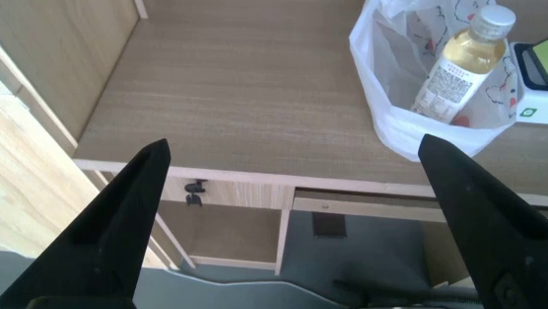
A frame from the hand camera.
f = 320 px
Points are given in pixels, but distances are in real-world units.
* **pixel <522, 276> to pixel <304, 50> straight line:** 54.0 cm
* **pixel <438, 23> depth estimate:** 54.6 cm
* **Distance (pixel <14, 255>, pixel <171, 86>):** 99.5 cm
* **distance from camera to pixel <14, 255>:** 105.3 cm
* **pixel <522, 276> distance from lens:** 8.0 cm
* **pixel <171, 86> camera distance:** 51.5 cm
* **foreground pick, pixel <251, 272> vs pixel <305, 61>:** pixel <305, 61>
